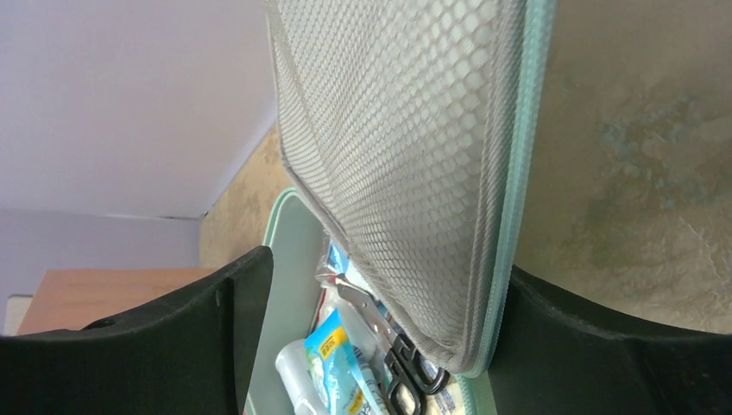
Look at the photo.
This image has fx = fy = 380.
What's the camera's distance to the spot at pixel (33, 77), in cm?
The spot at pixel (33, 77) has a depth from the camera of 47.9 cm.

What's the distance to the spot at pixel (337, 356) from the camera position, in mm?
The spot at pixel (337, 356) appears at a camera distance of 284 mm.

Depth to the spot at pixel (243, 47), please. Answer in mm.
The spot at pixel (243, 47) is at a depth of 475 mm.

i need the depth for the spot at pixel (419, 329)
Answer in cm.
In camera coordinates, the spot at pixel (419, 329) has a depth of 12.4 cm.

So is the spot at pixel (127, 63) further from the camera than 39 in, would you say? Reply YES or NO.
NO

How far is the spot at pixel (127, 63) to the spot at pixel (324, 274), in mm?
The direct distance between the spot at pixel (127, 63) and the spot at pixel (324, 274) works out to 391 mm.

